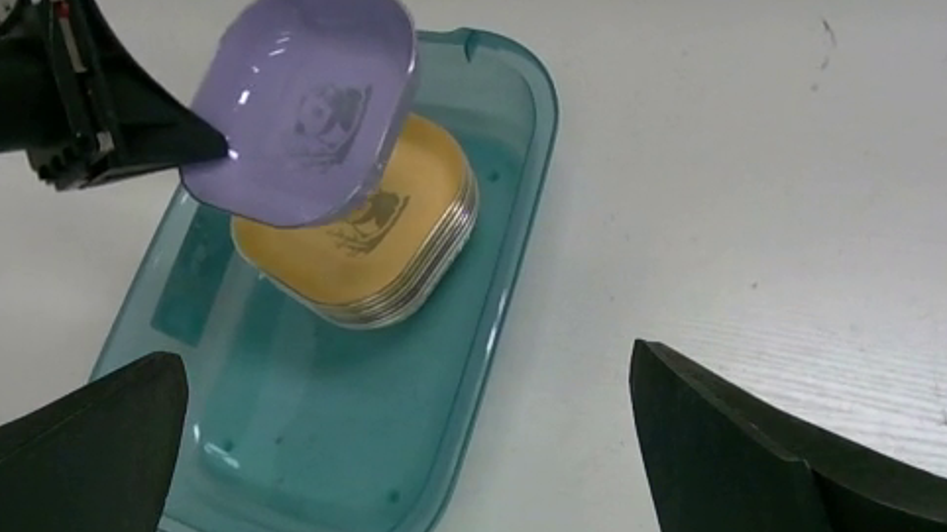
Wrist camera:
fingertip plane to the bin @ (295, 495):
12.6 centimeters
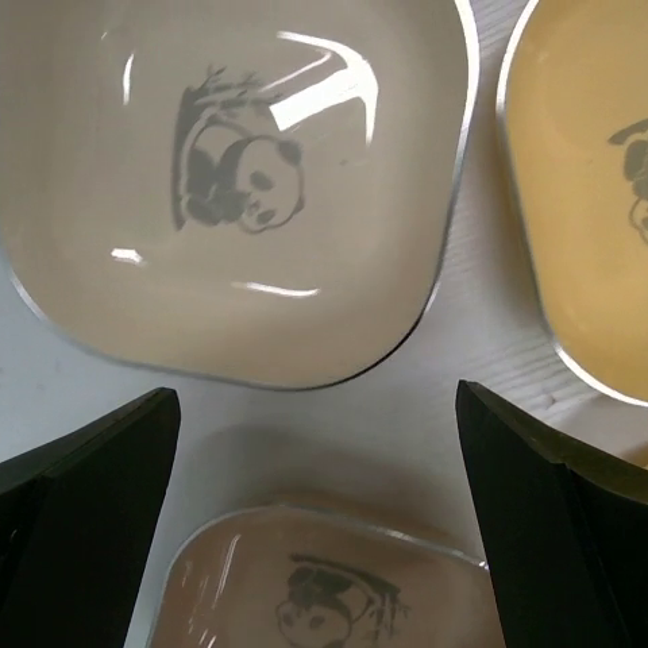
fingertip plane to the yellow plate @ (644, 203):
7.1 centimeters
